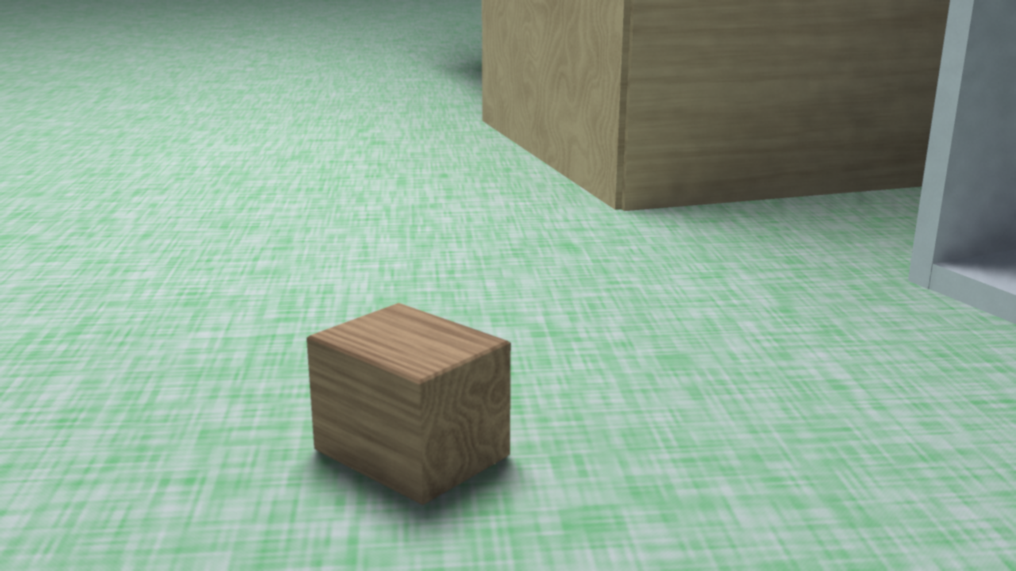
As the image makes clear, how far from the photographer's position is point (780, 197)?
53.5 centimetres

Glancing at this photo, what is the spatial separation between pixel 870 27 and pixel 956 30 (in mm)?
148

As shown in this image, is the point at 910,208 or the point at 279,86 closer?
the point at 910,208

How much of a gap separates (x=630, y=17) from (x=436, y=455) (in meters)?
0.30

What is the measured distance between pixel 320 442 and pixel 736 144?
316mm

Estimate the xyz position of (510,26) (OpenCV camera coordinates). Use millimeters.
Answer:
(2, -168, 649)

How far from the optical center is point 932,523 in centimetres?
24.7

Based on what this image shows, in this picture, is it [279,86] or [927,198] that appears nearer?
[927,198]

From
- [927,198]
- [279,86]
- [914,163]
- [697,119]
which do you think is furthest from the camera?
[279,86]

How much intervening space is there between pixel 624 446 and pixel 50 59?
0.96m

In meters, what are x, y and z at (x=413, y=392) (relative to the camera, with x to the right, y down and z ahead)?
(-0.023, 0.026, 0.243)

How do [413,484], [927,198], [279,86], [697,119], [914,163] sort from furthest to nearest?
[279,86]
[914,163]
[697,119]
[927,198]
[413,484]

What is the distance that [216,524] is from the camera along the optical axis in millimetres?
245

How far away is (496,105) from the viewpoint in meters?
0.70

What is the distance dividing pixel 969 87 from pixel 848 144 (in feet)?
0.52

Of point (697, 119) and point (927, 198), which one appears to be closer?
point (927, 198)

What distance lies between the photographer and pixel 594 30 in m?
0.52

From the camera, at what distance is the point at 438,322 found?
0.905 ft

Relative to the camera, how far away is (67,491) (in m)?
0.26

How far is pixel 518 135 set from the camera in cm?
65.5

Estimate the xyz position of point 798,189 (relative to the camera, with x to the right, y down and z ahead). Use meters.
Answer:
(0.156, -0.052, 0.537)

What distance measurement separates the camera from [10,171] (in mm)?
582

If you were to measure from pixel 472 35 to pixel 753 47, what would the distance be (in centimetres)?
81.8
